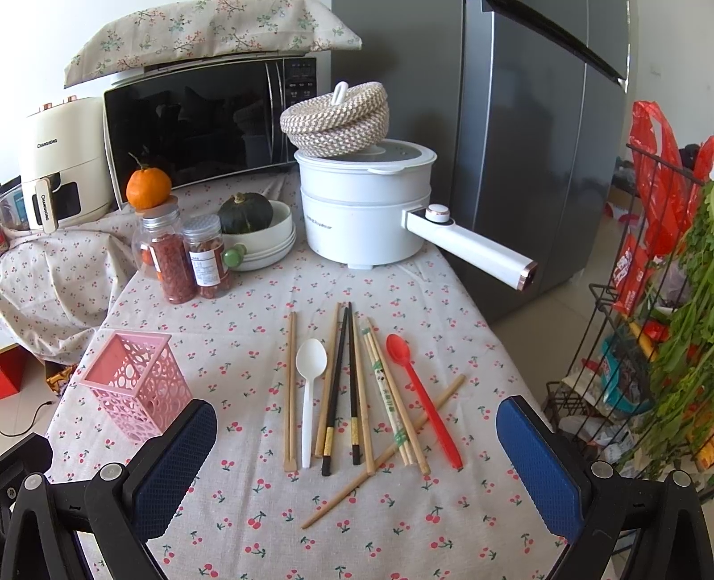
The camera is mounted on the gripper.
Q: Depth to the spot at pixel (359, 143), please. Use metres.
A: It's about 0.442 metres away.
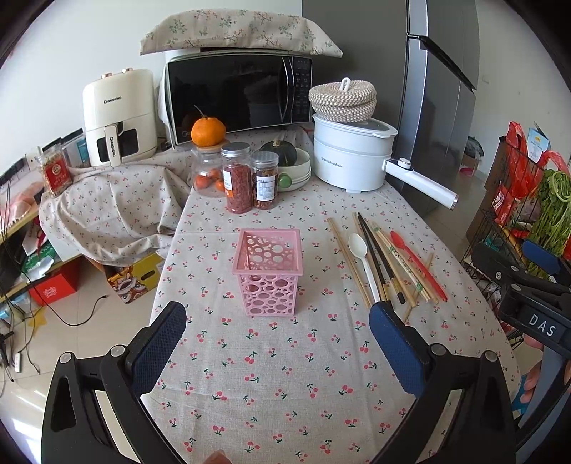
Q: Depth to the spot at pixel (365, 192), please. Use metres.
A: It's about 0.568 metres away.
